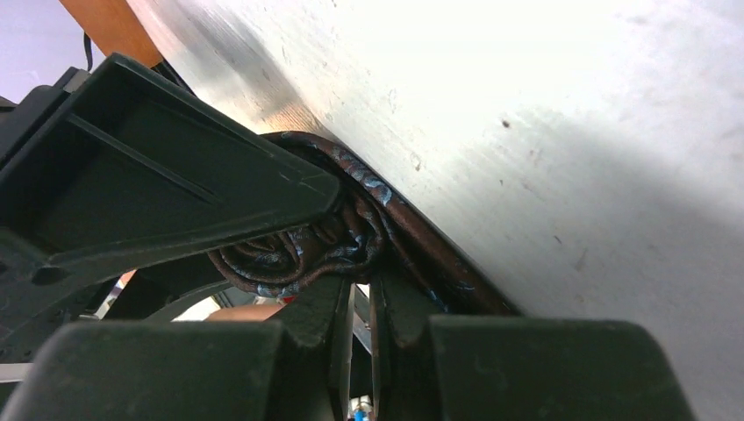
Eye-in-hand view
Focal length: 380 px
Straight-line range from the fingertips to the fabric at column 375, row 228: 4.0 centimeters.
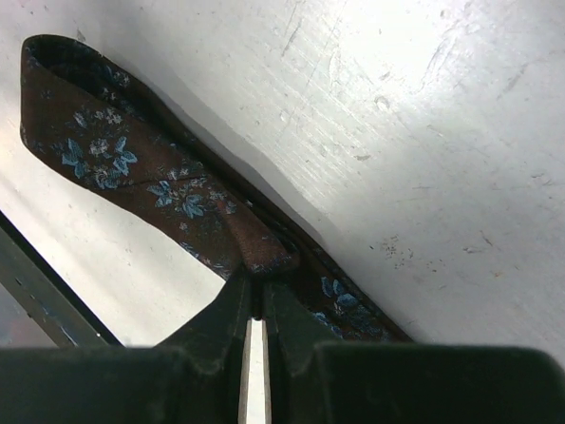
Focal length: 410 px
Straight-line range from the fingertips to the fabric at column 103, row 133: 7.1 centimeters.
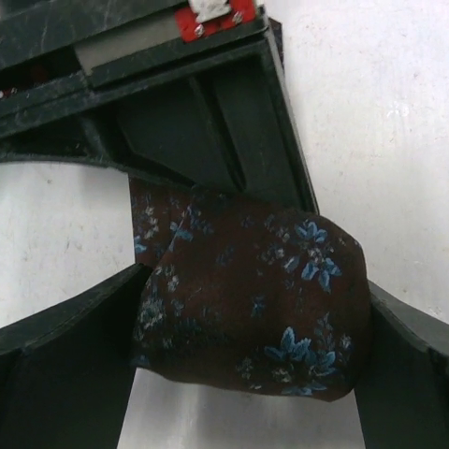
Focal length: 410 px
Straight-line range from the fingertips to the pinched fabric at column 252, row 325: 4.9 centimeters.
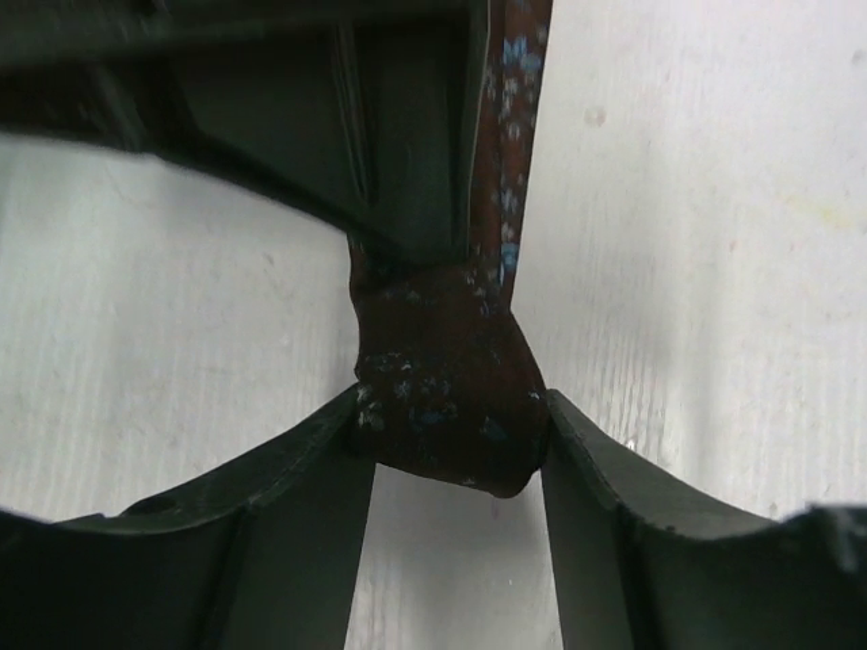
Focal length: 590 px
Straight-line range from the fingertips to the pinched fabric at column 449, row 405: 2.5 centimeters.
